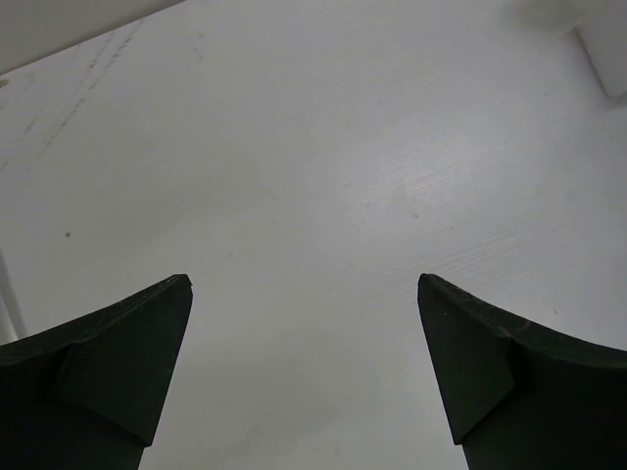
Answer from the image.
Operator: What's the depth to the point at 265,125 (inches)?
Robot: 16.9 in
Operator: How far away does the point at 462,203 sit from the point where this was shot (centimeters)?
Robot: 41.6 cm
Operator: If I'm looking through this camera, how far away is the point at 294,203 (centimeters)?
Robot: 42.4 cm
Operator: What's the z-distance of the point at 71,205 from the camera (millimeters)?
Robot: 433 mm
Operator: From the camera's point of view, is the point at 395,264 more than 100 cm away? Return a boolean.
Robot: False
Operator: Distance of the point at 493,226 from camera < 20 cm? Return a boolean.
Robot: False
